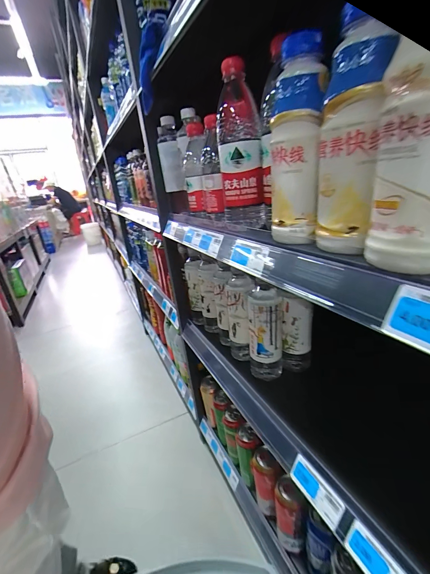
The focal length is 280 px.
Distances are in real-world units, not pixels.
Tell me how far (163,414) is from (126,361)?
0.46m

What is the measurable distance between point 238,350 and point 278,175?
16.41 inches

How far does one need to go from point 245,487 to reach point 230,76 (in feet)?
2.77

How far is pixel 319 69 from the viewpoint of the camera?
254 millimetres

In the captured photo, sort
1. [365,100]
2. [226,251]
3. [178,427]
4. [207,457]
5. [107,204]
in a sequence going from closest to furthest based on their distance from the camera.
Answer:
[365,100] < [226,251] < [207,457] < [178,427] < [107,204]

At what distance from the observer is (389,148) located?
0.634 ft

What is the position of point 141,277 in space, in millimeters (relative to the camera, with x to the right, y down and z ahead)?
(-332, -42, 1261)

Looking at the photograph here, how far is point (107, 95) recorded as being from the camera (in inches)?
37.27

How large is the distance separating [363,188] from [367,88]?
0.238 ft

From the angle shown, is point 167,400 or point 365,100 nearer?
point 365,100

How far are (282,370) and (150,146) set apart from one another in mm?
555

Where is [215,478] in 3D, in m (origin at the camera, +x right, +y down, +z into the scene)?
(0.001, 0.599, 0.866)

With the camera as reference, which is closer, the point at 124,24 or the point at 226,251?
the point at 226,251

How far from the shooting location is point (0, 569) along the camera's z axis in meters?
0.16

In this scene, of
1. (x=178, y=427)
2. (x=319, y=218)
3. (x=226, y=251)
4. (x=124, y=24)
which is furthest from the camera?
(x=178, y=427)

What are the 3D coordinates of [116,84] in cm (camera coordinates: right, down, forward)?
(-29.5, -60.3, 82.6)

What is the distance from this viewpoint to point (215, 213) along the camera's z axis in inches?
18.88

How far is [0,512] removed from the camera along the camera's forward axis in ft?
0.50

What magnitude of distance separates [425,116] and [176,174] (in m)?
0.51

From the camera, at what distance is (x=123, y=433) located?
1.05m

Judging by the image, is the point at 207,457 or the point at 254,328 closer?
the point at 254,328

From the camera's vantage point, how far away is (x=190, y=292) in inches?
28.89

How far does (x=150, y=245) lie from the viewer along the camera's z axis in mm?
1053
